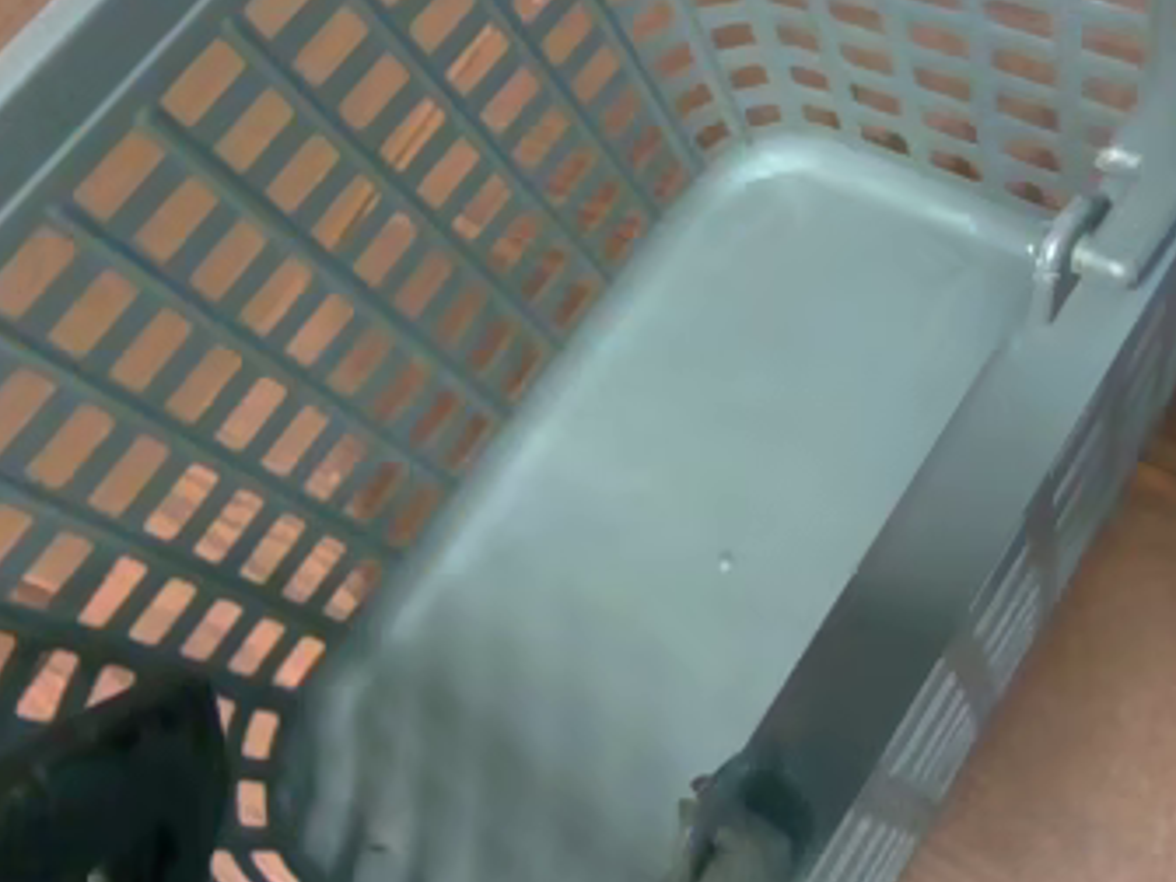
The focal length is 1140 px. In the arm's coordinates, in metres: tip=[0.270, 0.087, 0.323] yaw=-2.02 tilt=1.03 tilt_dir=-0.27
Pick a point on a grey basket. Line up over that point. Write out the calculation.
Grey basket: at (484, 341)
Where the gripper would land: (879, 814)
Offset right in the picture ≈ -0.190 m
Offset up in the picture ≈ 0.210 m
Picture right, in the arm's axes = (cos(yaw), sin(yaw)) = (cos(-2.02), sin(-2.02)) = (-0.434, -0.901)
Picture up, in the arm's axes = (-sin(yaw), cos(yaw)) = (0.901, -0.434)
Move = offset right · picture right + offset up · picture up = -0.190 · (-0.434, -0.901) + 0.210 · (0.901, -0.434) = (0.272, 0.080) m
New position = tip + move = (0.270, 0.087) + (0.272, 0.080) = (0.542, 0.167) m
Distance to move = √(0.272² + 0.080²) = 0.284 m
Lined up already (within 0.02 m)? 0.284 ≥ 0.02, so no
